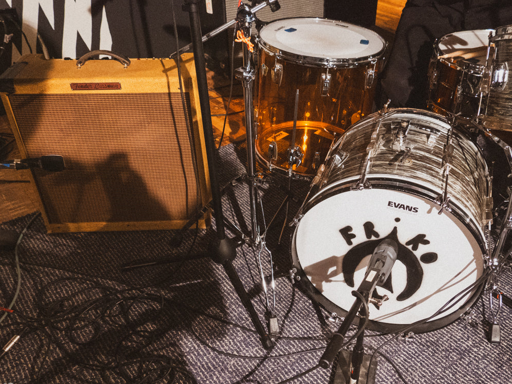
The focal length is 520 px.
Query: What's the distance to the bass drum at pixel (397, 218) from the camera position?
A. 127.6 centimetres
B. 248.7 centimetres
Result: A
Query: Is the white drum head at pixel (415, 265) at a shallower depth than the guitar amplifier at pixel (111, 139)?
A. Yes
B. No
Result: A
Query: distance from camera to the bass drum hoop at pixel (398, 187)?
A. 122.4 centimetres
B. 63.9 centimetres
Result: A
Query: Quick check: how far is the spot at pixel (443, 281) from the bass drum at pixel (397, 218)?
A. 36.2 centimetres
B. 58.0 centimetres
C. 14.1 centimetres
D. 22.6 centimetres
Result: D
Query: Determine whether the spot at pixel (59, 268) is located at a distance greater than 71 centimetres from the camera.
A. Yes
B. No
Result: A
